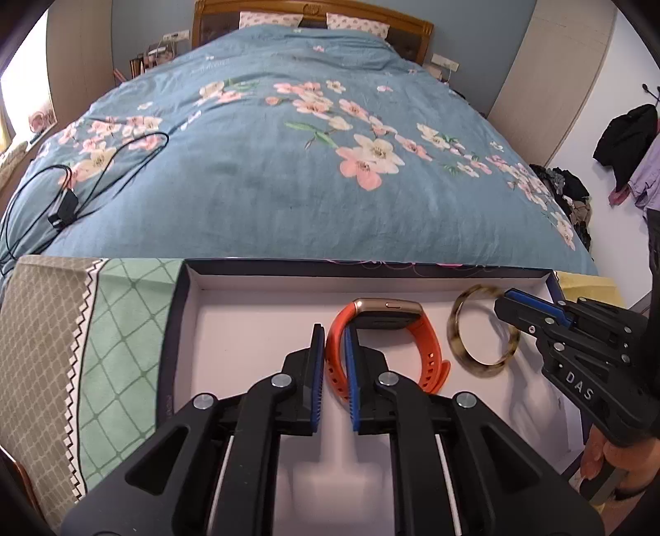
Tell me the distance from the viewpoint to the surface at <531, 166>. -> 1203 millimetres
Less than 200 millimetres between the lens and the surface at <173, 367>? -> yes
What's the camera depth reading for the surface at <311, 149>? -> 323 millimetres
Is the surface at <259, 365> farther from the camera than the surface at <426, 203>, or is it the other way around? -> the surface at <426, 203>
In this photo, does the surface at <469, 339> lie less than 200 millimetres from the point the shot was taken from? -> yes
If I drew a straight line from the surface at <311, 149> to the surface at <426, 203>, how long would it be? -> 180 millimetres
